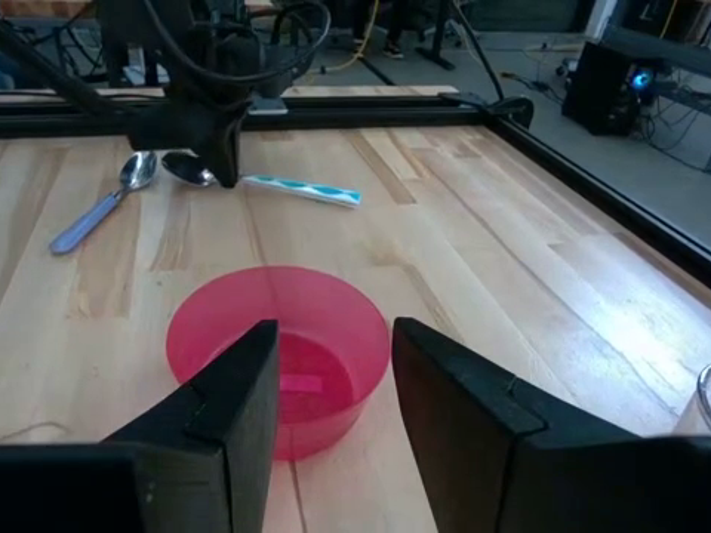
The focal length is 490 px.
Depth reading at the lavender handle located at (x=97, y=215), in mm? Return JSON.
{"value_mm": 418}
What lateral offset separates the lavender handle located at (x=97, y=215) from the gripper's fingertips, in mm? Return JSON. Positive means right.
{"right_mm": -188}
